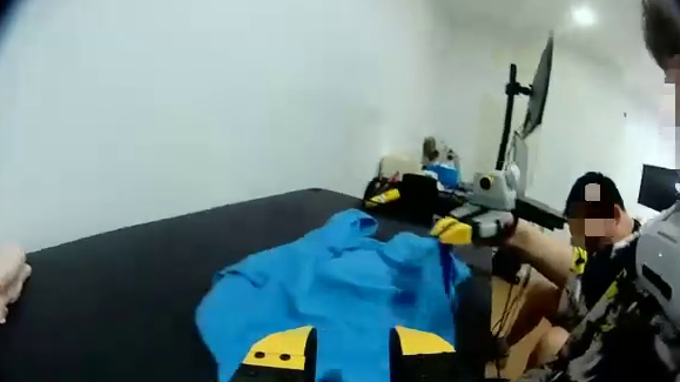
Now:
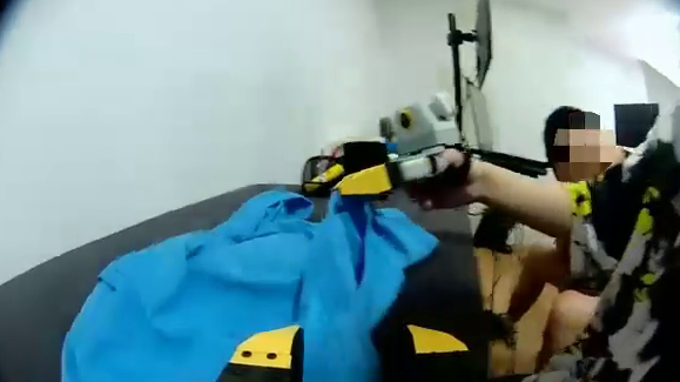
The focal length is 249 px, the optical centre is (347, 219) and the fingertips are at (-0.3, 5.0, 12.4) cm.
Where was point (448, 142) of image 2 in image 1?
[509, 207]
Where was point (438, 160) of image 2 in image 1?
[501, 222]
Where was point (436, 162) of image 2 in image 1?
[500, 225]
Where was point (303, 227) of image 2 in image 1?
[374, 245]
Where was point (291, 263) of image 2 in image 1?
[381, 276]
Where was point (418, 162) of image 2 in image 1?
[492, 226]
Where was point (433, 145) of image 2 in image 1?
[500, 209]
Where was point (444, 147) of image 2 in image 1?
[506, 212]
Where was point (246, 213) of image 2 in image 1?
[337, 228]
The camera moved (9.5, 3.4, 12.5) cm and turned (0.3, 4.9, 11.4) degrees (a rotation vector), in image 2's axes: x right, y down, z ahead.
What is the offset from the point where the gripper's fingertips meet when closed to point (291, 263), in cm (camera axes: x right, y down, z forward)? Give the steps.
In image 1: (381, 276)
Lens distortion: small
Corrected for the turn = (381, 276) rotated by (-0.3, -4.9, -11.4) degrees = (370, 271)
Shift in x = 370 − 291 = 79 px
Pixels from centre = 370 − 347 = 23 px
Depth = (focal length × move right − pixels from centre × move ahead) / shift = (249 × 9.5 − 23 × 12.5) / 79 = (2365.5 − 287.5) / 79 = 2078 / 79 = 26.3 cm
Right of the camera ≈ -6.0 cm
Down from the camera ≈ 4.9 cm
Offset = (right, down, depth) − fingertips = (-6.0, 4.9, 26.3) − (-0.3, 5.0, 12.4) = (-5.7, -0.1, 13.9) cm
If I closed now, would that point be between the fingertips? no
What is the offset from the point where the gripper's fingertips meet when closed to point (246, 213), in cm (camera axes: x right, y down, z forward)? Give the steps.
In image 1: (337, 228)
Lens distortion: too large to triangulate
Estimated depth ≈ 34.1 cm
Right of the camera ≈ -14.7 cm
Down from the camera ≈ -0.9 cm
Offset = (right, down, depth) − fingertips = (-14.7, -0.9, 34.1) − (-0.3, 5.0, 12.4) = (-14.4, -5.9, 21.7) cm
If I closed now, would that point be between the fingertips? no
